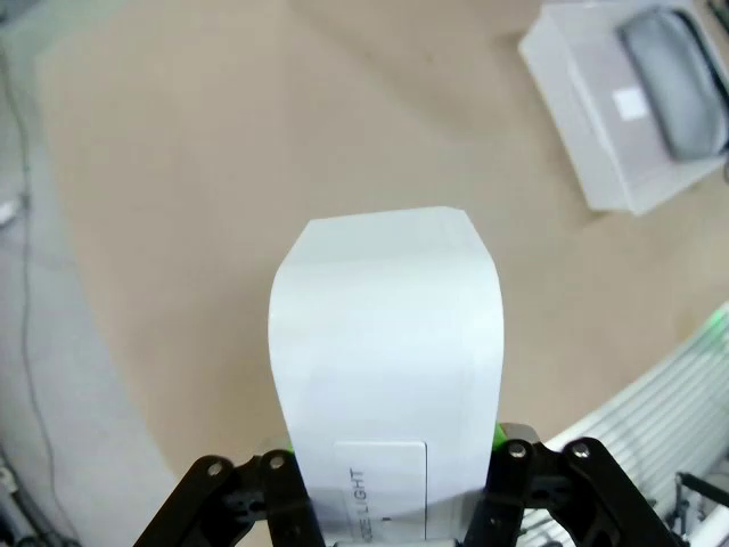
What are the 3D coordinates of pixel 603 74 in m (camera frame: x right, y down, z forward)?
(0.278, -0.238, 0.383)

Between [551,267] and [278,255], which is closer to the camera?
[278,255]

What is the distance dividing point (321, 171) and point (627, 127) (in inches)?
13.96

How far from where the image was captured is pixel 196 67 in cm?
32.3

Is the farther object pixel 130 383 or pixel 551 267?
pixel 551 267

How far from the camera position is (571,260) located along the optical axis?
38.4cm

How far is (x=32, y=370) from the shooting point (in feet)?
3.35

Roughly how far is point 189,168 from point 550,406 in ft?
1.38

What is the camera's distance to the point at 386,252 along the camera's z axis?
0.08 meters

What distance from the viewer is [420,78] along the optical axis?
35.3 cm

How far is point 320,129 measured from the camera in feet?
1.12

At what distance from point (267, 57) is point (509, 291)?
31.3cm

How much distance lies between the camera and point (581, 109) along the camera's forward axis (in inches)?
12.70

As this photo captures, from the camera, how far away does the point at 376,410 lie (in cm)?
8.0

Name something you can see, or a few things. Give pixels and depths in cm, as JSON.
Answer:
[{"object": "basket", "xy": [592, 171], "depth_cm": 35.1}, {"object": "case", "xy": [672, 80], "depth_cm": 35.1}, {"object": "box", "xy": [387, 354], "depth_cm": 7.5}]

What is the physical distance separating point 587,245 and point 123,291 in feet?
1.48

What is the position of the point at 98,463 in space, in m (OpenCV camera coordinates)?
(-0.874, 0.604, 1.066)

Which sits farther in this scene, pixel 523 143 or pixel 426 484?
pixel 523 143
